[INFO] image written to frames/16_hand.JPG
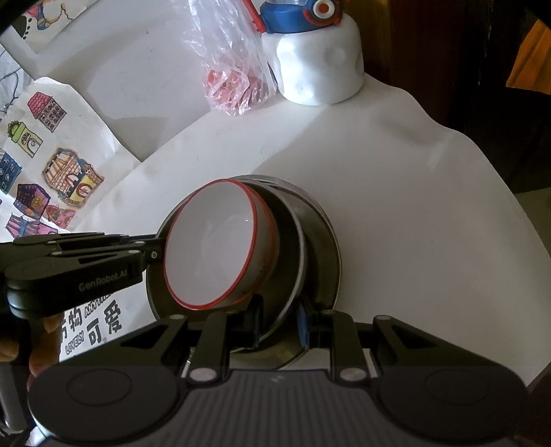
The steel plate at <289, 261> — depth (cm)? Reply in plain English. Maybe 13 centimetres.
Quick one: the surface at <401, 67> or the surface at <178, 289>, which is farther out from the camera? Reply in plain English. the surface at <401, 67>
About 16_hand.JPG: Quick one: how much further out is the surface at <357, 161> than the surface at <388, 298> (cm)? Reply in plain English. 5 centimetres more distance.
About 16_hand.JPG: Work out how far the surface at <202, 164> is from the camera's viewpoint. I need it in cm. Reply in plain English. Around 30 centimetres.
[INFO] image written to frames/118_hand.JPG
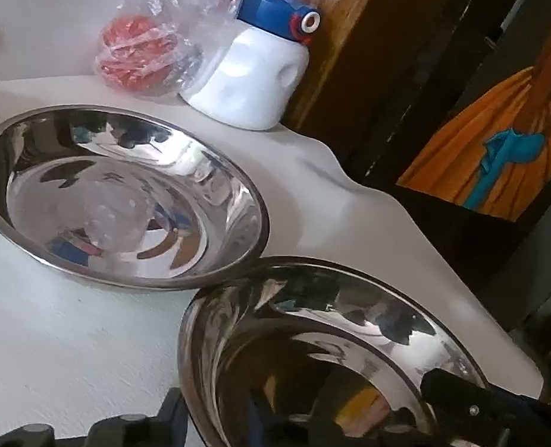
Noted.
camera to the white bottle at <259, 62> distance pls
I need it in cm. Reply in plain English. About 39 centimetres.
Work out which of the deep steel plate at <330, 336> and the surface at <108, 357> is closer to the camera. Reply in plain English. Pretty sure it's the surface at <108, 357>.
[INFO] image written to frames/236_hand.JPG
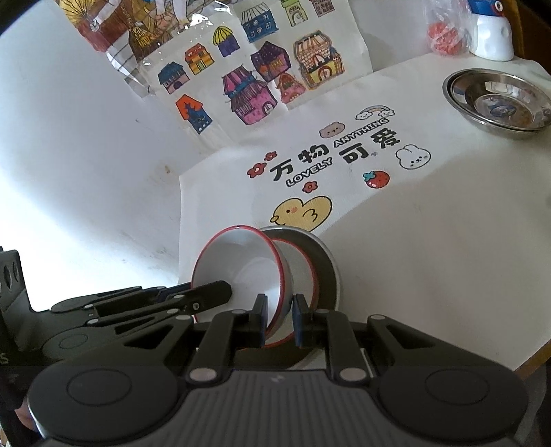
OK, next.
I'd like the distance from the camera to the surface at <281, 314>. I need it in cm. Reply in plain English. Estimated at 14 centimetres.
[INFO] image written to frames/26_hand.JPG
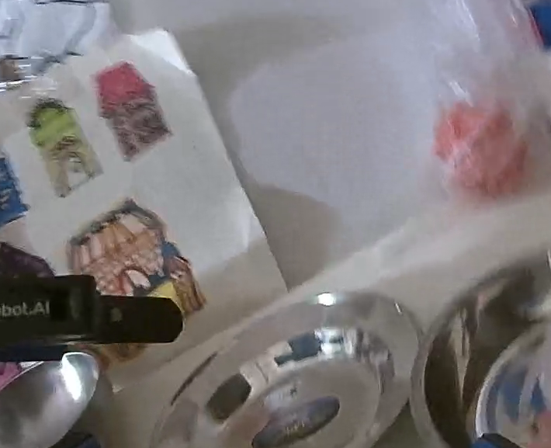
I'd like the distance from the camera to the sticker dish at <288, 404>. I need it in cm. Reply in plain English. That's 32 centimetres.
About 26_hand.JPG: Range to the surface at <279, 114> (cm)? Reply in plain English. The surface at <279, 114> sits about 42 centimetres away.
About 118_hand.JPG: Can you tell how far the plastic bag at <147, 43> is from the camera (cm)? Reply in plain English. The plastic bag at <147, 43> sits about 36 centimetres away.
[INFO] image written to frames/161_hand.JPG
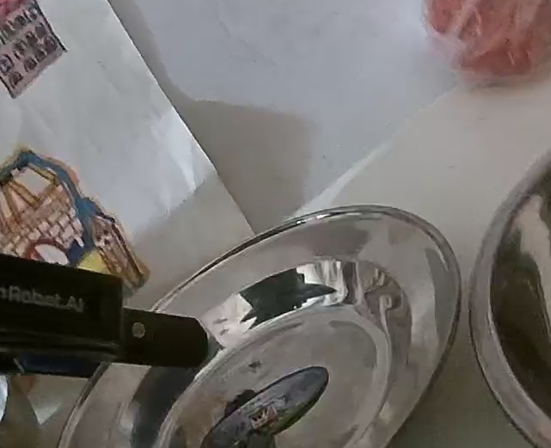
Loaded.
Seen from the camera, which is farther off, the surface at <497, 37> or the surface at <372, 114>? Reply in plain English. That's the surface at <372, 114>.
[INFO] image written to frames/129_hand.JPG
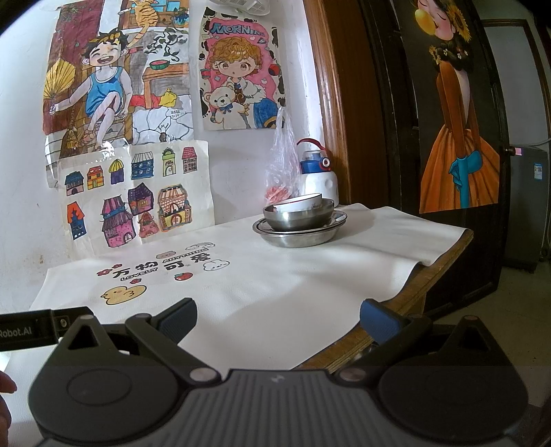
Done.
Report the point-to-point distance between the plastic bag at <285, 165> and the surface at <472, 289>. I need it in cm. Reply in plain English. Just about 124 centimetres.
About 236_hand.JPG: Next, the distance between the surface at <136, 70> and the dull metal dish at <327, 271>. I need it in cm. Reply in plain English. I'd say 45 centimetres.
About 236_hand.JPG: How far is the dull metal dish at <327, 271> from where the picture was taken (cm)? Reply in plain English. I'd estimate 16 centimetres.
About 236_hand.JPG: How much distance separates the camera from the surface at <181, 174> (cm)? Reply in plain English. Depth: 51 centimetres.
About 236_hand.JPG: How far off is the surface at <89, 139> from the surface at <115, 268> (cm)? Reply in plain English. 43 centimetres or so.
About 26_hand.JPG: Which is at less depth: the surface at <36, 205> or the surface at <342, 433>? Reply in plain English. The surface at <342, 433> is closer to the camera.
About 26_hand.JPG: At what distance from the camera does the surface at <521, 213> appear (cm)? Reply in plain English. Around 39 centimetres.
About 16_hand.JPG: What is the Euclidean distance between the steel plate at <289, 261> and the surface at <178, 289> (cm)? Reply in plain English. Best guess: 7 centimetres.
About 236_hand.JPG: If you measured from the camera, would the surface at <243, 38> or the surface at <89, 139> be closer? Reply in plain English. The closer one is the surface at <243, 38>.
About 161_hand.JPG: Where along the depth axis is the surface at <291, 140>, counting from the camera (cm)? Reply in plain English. It's about 37 centimetres away.
